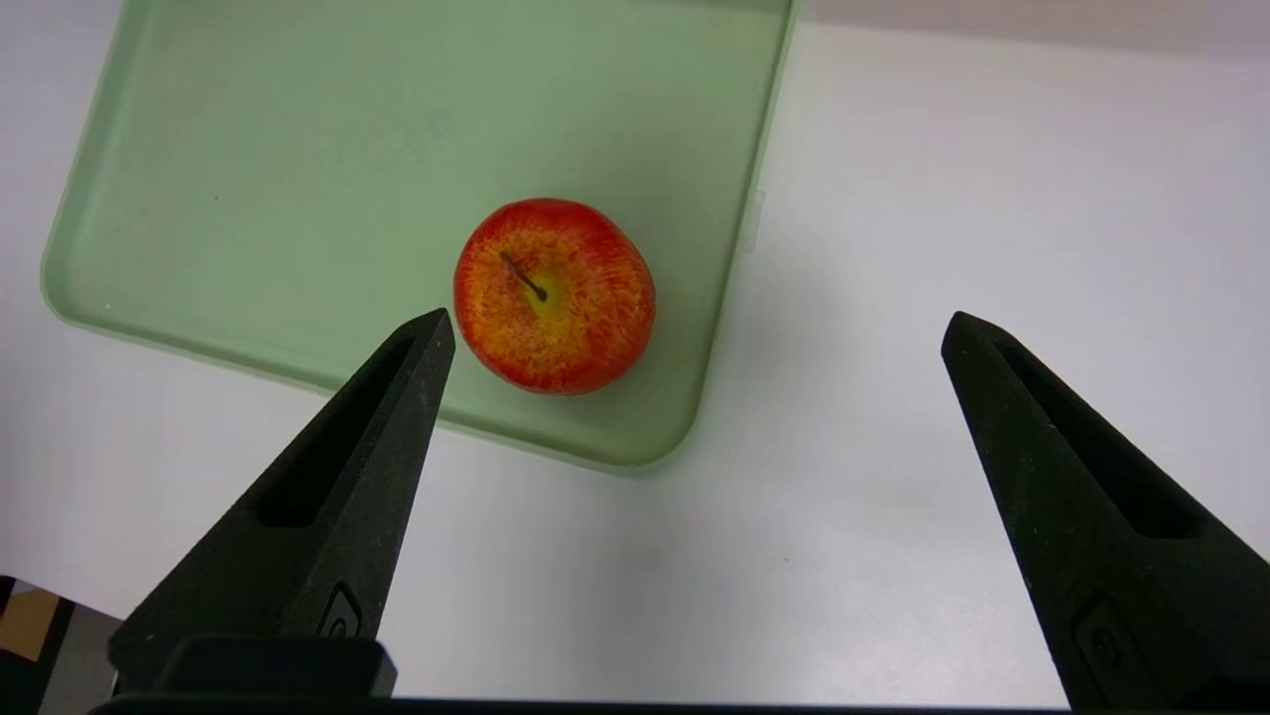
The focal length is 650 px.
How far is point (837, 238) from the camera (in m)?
0.287
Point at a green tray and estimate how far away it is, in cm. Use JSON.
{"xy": [315, 132], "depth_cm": 34.6}
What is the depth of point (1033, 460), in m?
0.089
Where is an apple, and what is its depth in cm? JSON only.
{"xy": [553, 279], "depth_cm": 23.9}
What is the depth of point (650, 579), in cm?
28.3
